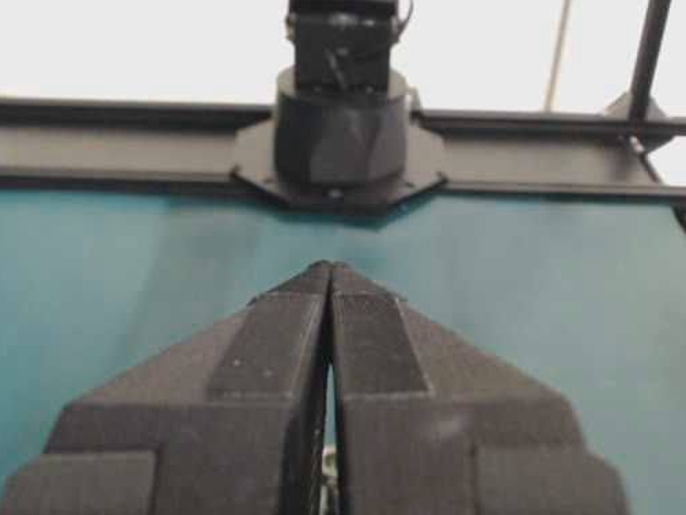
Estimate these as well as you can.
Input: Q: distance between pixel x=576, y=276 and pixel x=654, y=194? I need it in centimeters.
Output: 16.6 centimeters
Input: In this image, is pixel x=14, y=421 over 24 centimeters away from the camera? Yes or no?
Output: yes
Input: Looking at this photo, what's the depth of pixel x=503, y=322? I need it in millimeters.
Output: 641 millimeters
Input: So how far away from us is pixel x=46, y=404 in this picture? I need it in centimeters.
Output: 56.1 centimeters
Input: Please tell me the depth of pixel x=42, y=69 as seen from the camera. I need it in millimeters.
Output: 1519 millimeters
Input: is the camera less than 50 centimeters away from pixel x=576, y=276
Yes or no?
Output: no
